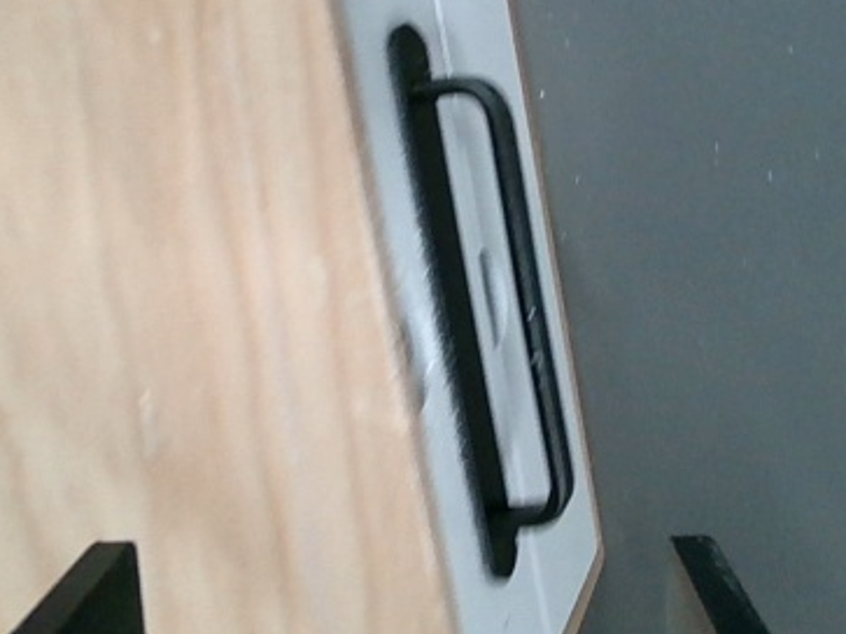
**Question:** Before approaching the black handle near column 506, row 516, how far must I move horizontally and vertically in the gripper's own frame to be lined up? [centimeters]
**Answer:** Go 2.6 cm right and 4.7 cm down.

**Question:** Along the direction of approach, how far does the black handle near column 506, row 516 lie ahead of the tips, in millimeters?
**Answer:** Roughly 163 mm ahead of the tips.

